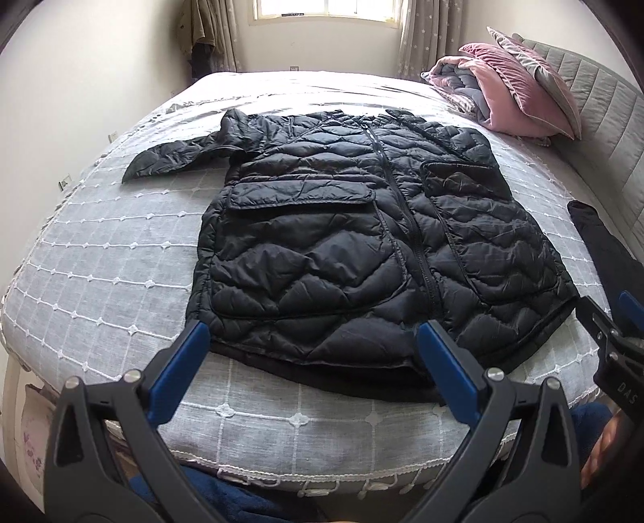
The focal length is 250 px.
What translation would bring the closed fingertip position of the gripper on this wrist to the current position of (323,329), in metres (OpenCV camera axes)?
(0.009, 0.032, 0.094)

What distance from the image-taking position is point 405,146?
46.0cm

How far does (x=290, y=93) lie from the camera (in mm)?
790

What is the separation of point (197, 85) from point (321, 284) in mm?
1433

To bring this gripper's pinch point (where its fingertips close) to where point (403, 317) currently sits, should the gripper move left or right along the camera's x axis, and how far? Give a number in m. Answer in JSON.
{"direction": "right", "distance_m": 0.085}

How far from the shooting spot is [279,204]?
0.310 meters

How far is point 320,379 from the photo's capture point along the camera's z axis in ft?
0.699

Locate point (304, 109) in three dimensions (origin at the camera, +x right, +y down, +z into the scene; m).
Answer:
(-0.027, -0.441, 0.643)

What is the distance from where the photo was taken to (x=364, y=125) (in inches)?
21.41

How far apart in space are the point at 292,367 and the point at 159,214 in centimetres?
35.5

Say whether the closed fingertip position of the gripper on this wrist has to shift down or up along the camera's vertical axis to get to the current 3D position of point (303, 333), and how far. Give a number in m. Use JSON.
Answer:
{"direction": "down", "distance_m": 0.037}

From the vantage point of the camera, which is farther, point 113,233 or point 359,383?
point 113,233

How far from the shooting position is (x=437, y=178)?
0.360 meters

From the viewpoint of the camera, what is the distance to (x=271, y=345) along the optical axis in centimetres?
22.4

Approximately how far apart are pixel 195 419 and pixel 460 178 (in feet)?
1.659

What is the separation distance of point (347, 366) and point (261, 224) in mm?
194

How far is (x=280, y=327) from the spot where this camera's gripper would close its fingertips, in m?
0.111

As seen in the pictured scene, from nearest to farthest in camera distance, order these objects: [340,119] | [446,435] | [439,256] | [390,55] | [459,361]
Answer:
[459,361] < [446,435] < [439,256] < [340,119] < [390,55]

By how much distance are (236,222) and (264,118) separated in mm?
347

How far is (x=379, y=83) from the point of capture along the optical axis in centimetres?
103.5

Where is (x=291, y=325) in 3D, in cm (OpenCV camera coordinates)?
(-2.1, 6.4, 23.0)

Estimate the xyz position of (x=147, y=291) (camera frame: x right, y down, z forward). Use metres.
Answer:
(-0.229, 0.046, 0.285)

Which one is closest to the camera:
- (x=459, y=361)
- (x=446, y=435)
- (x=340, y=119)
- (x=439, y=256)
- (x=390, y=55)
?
(x=459, y=361)

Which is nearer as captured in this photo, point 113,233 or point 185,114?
point 113,233

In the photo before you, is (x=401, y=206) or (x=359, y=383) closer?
(x=359, y=383)

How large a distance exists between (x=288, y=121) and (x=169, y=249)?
41.6 cm

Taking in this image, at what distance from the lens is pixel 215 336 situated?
230mm
